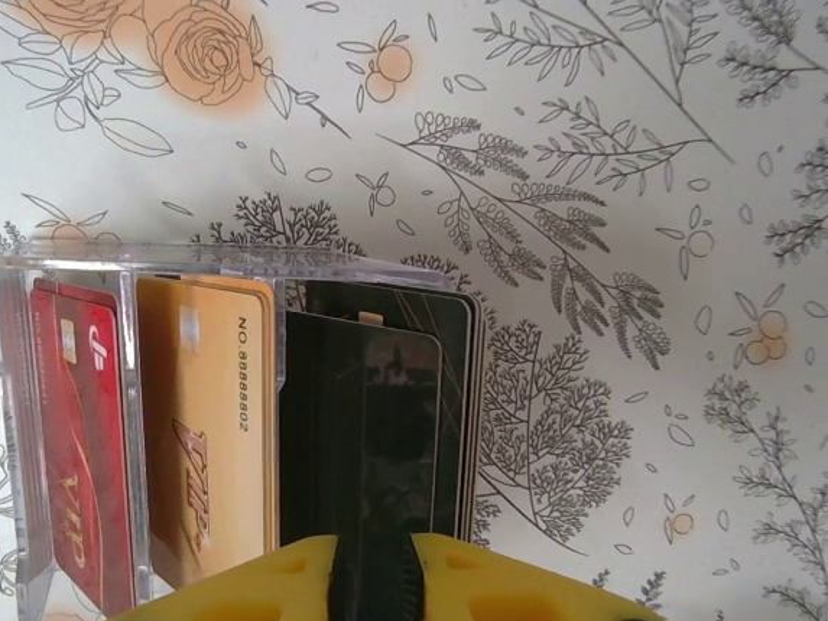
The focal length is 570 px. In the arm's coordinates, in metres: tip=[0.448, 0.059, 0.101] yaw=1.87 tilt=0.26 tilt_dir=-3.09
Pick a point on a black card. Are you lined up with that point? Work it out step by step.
Black card: at (359, 419)
Where the gripper would land: (367, 499)
Gap right in the image ≈ -0.001 m
Gap up in the image ≈ 0.016 m
Image right, in the arm's axes = (cos(yaw), sin(yaw)) = (cos(1.87), sin(1.87)) = (-0.295, 0.956)
Image up, in the arm's axes = (-sin(yaw), cos(yaw)) = (-0.956, -0.295)
Move = gap right · image right + gap up · image up = -0.001 · (-0.295, 0.956) + 0.016 · (-0.956, -0.295) = (-0.015, -0.006) m
Goal = tip + move = (0.448, 0.059) + (-0.015, -0.006) = (0.433, 0.053) m
Distance to move = √((-0.015)² + (-0.006)²) = 0.016 m
Lined up (within 0.02 m)? 0.016 < 0.02, so yes
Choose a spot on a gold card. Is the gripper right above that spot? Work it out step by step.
Gold card: at (207, 433)
Where the gripper would land: (367, 499)
Gap right in the image ≈ -0.036 m
Gap up in the image ≈ 0.009 m
Image right, in the arm's axes = (cos(yaw), sin(yaw)) = (cos(1.87), sin(1.87)) = (-0.295, 0.956)
Image up, in the arm's axes = (-sin(yaw), cos(yaw)) = (-0.956, -0.295)
Move = gap right · image right + gap up · image up = -0.036 · (-0.295, 0.956) + 0.009 · (-0.956, -0.295) = (0.002, -0.037) m
Goal = tip + move = (0.448, 0.059) + (0.002, -0.037) = (0.450, 0.022) m
Distance to move = √(0.002² + (-0.037)²) = 0.037 m
Lined up (within 0.02 m)? 0.037 ≥ 0.02, so no
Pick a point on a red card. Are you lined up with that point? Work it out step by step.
Red card: at (77, 433)
Where the gripper would land: (367, 499)
Gap right in the image ≈ -0.073 m
Gap up in the image ≈ 0.005 m
Image right, in the arm's axes = (cos(yaw), sin(yaw)) = (cos(1.87), sin(1.87)) = (-0.295, 0.956)
Image up, in the arm's axes = (-sin(yaw), cos(yaw)) = (-0.956, -0.295)
Move = gap right · image right + gap up · image up = -0.073 · (-0.295, 0.956) + 0.005 · (-0.956, -0.295) = (0.017, -0.071) m
Goal = tip + move = (0.448, 0.059) + (0.017, -0.071) = (0.465, -0.012) m
Distance to move = √(0.017² + (-0.071)²) = 0.073 m
Lined up (within 0.02 m)? 0.073 ≥ 0.02, so no
